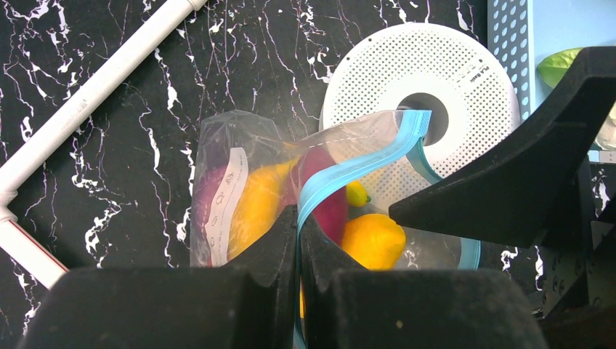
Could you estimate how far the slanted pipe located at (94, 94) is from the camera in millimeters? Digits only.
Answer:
350
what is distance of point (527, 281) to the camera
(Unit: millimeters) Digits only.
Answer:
369
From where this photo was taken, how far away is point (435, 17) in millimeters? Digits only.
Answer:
386
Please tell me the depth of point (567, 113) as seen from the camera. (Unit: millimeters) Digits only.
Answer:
106
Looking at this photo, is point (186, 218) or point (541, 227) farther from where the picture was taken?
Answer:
point (186, 218)
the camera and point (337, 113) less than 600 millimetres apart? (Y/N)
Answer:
Y
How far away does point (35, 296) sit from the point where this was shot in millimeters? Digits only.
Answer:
360
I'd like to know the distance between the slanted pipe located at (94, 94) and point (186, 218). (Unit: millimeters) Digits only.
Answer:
173
